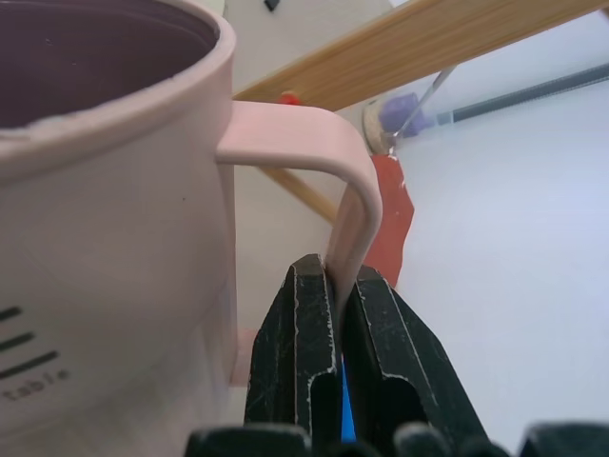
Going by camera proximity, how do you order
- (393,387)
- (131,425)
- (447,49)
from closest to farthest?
(393,387) < (131,425) < (447,49)

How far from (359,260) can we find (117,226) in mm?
43

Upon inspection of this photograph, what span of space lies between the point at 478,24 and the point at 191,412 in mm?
140

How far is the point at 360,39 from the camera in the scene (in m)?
0.124

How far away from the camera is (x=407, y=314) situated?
0.224 ft

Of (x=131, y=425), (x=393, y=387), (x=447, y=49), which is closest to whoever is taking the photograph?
(x=393, y=387)

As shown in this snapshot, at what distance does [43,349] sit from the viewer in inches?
2.59

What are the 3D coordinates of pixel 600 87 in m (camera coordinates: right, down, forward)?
(0.524, -0.245, 0.645)

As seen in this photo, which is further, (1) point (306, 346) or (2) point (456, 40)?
(2) point (456, 40)

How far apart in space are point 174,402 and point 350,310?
0.182 feet

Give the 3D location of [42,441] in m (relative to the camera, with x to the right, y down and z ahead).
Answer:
(-0.055, 0.046, 0.079)

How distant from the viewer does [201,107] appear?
0.063 metres

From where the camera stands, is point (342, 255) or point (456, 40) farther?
point (456, 40)

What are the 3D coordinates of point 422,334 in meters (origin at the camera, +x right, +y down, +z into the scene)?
(0.021, 0.019, 0.065)

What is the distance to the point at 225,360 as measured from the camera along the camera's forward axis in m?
0.108

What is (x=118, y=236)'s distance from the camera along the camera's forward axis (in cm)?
6.3

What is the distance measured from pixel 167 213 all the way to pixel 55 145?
2.1cm

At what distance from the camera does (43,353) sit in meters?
0.066

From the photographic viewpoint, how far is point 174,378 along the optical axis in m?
0.089

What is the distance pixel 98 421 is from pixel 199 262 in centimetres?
4.5

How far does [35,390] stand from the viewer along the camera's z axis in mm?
68

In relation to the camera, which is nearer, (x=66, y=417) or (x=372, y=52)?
(x=66, y=417)
